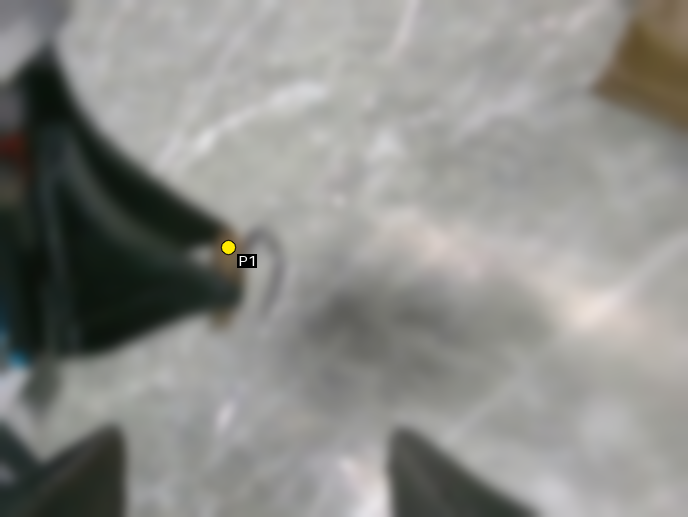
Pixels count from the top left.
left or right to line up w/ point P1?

Left.

